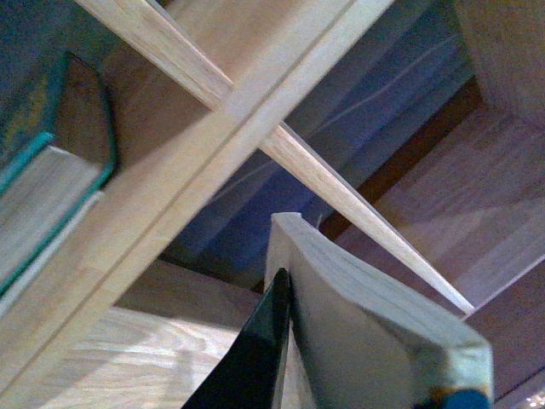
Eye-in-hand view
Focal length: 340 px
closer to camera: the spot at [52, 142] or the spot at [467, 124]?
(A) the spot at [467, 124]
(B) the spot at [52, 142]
(B)
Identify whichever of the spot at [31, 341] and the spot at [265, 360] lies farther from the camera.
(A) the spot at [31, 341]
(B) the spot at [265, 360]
(A)
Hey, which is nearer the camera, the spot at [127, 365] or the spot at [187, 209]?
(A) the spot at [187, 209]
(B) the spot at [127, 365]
(A)
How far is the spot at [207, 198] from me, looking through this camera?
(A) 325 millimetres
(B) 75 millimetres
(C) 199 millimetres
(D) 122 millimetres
(C)
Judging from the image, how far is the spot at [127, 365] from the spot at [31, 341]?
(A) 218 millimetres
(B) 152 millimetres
(A)
